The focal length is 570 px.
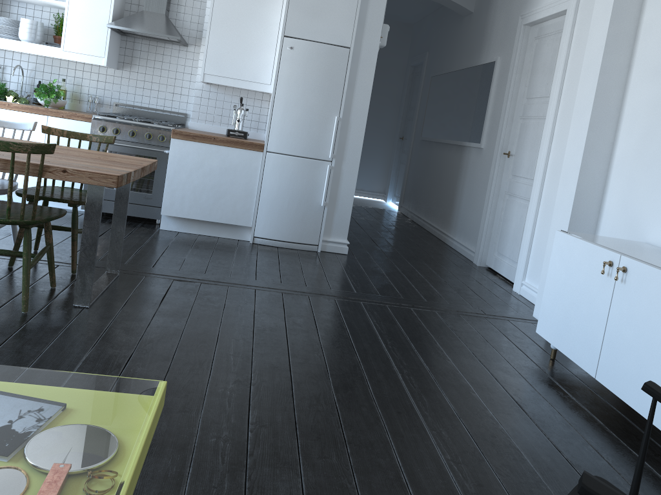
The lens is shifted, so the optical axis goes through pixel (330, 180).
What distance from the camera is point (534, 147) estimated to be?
16.3ft

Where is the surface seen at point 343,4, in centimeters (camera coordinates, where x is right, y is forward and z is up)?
(11, 484, 149)

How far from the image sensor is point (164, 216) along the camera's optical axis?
493 cm

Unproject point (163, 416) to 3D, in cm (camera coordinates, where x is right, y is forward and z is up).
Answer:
(-59, 201, -84)

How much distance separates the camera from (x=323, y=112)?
490 centimetres

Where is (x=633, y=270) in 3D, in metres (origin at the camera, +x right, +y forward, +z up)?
(1.37, 2.56, -0.41)

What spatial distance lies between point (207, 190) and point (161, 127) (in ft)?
2.24

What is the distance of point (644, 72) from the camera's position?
356 cm

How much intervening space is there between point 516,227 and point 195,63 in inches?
134

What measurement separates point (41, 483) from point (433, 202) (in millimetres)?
6731

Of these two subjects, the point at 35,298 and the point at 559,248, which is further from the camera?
the point at 559,248

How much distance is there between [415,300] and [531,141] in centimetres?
195

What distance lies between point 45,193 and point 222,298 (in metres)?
1.23

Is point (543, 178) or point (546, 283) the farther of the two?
point (543, 178)

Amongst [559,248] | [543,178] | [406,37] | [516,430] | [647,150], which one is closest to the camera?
[516,430]

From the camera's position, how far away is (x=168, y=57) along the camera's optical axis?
5.53 m

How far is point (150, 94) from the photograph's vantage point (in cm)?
555

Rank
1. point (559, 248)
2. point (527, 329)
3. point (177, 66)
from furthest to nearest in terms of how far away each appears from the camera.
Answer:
point (177, 66) > point (527, 329) > point (559, 248)

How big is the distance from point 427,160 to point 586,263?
4960mm

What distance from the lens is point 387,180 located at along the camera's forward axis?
32.9ft

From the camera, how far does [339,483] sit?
1.79 metres

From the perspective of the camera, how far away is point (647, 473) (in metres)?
2.15

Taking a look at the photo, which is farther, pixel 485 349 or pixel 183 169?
pixel 183 169
